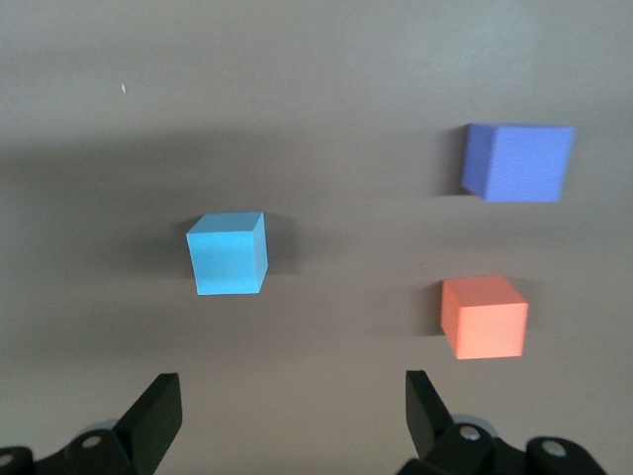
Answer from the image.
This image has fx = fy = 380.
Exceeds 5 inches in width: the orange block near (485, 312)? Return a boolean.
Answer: false
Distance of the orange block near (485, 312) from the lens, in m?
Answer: 0.360 metres
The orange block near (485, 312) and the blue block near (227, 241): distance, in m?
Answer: 0.247 metres
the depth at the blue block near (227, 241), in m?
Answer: 0.335 metres
